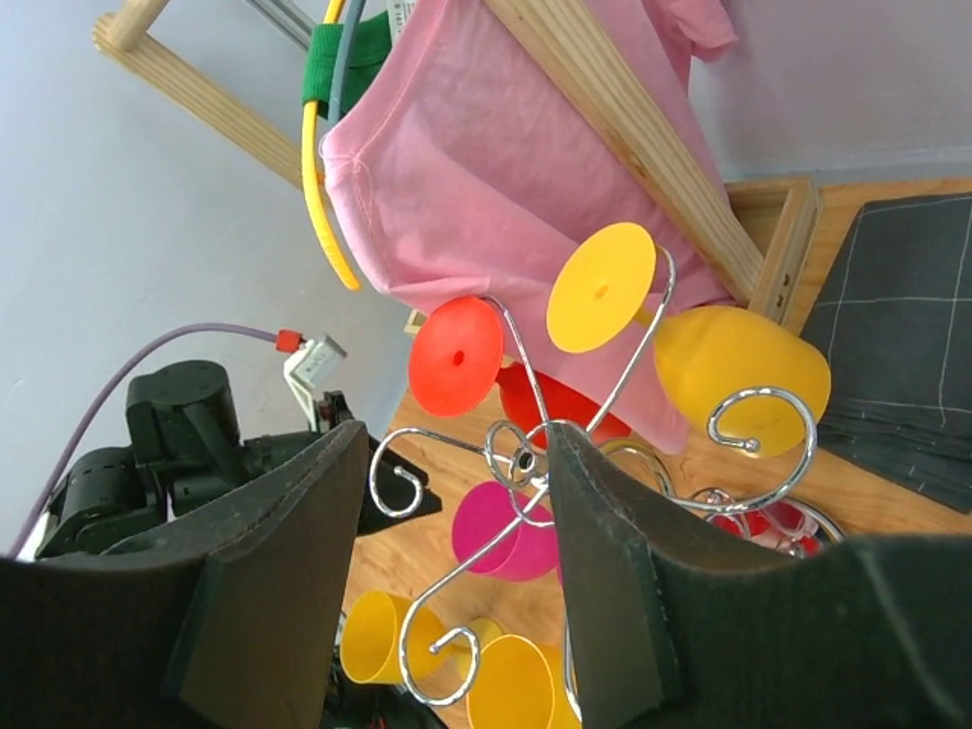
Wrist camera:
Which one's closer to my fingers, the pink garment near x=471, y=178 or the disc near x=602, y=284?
The disc.
